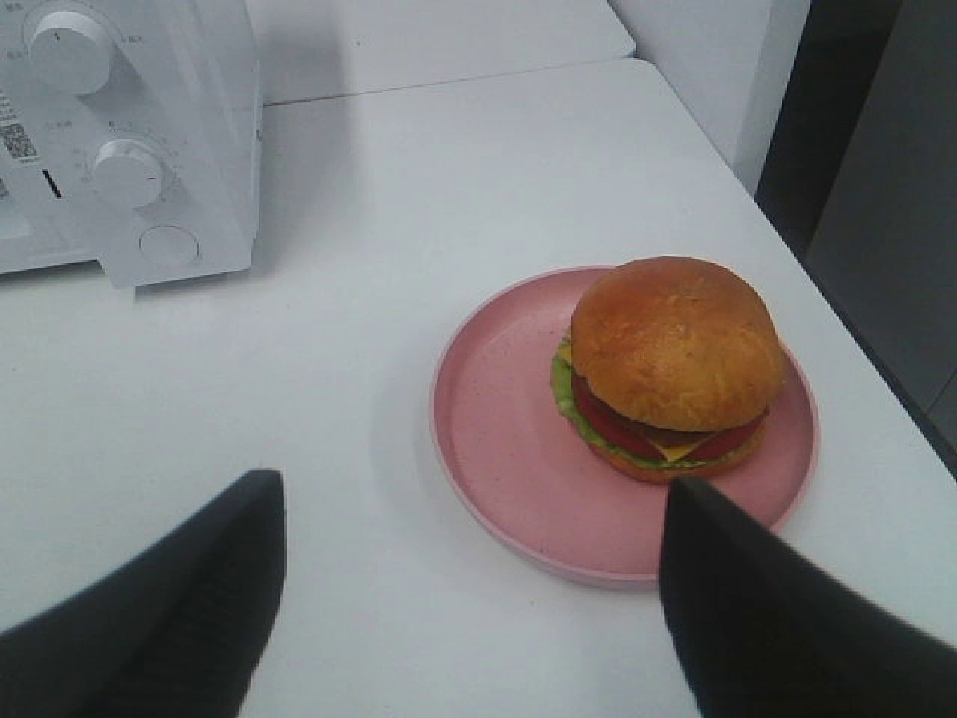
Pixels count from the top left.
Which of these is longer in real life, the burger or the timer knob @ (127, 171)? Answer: the burger
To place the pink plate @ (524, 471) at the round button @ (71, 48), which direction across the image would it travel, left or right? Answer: left
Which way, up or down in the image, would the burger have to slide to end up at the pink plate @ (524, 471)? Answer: down
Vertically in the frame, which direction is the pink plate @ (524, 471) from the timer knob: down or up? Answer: down
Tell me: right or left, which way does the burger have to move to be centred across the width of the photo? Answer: left
